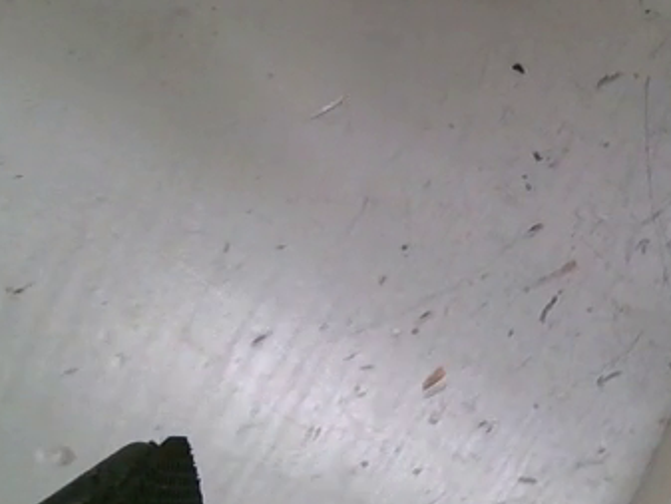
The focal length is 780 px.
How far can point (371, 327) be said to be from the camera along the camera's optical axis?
181 millimetres

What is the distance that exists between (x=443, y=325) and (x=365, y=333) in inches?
0.72

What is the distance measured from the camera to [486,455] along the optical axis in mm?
193

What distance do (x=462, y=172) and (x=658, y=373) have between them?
7.4 centimetres

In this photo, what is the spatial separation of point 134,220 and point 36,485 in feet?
0.22

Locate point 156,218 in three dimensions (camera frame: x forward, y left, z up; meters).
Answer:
(0.172, 0.037, 0.007)

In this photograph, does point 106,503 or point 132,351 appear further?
point 132,351

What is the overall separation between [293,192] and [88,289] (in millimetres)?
48

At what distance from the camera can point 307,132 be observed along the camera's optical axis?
0.550 ft

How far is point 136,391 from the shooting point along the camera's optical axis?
18.4 centimetres

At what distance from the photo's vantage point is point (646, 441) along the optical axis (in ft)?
0.64

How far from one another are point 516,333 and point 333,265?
4.7 cm

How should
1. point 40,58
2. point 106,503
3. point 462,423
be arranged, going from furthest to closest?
point 462,423 → point 40,58 → point 106,503

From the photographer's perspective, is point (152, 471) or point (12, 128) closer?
point (152, 471)

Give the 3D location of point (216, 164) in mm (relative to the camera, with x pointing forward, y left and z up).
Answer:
(169, 25, 19)

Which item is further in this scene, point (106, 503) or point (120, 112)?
point (120, 112)

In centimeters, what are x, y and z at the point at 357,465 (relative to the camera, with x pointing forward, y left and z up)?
(19.2, -0.6, -5.1)

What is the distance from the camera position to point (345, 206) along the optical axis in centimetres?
17.3

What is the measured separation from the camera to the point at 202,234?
173 millimetres

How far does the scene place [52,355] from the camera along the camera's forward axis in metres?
0.18

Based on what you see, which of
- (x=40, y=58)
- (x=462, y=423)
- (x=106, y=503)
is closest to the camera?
(x=106, y=503)

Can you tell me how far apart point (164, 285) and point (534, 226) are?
0.08 metres

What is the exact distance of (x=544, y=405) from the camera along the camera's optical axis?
7.45 inches
